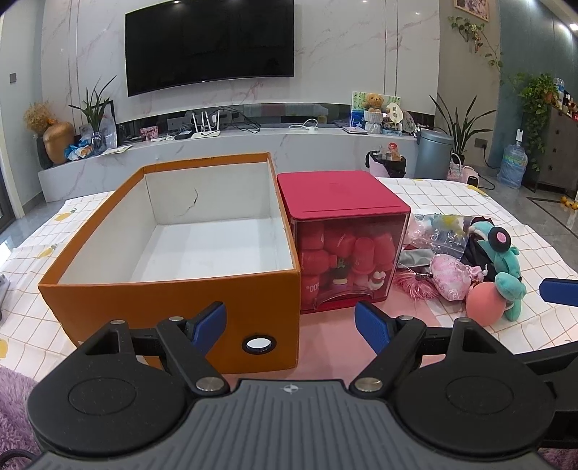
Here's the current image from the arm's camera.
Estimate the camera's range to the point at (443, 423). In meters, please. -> 0.043
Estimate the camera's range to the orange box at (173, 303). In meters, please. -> 0.168
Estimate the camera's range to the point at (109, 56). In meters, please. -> 1.323
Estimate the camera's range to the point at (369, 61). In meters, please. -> 1.571
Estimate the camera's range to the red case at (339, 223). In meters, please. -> 0.244
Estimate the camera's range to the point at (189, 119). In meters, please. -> 1.706
